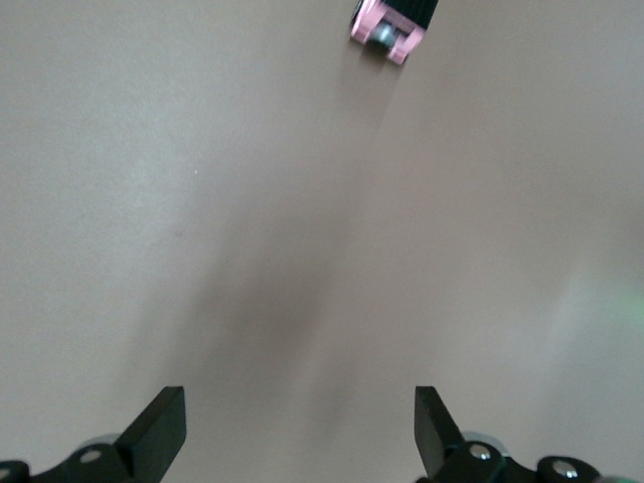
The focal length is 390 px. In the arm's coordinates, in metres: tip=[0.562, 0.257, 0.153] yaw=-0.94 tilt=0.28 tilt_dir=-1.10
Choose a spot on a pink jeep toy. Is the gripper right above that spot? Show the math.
Pink jeep toy: pixel (392, 24)
Where the gripper would land: (258, 299)
Error right in the image ≈ 0.104 m
Error up in the image ≈ 0.209 m
Image right, in the arm's axes = (cos(yaw), sin(yaw)) = (cos(-0.94), sin(-0.94)) = (0.590, -0.808)
Image up, in the arm's axes = (-sin(yaw), cos(yaw)) = (0.808, 0.590)
Move = error right × image right + error up × image up = 0.104 × (0.590, -0.808) + 0.209 × (0.808, 0.590) = (0.230, 0.039) m
New position = tip + move = (0.562, 0.257) + (0.230, 0.039) = (0.792, 0.296) m
Length of the move = √(0.230² + 0.039²) = 0.233 m
Lined up (within 0.02 m)? 0.233 ≥ 0.02, so no
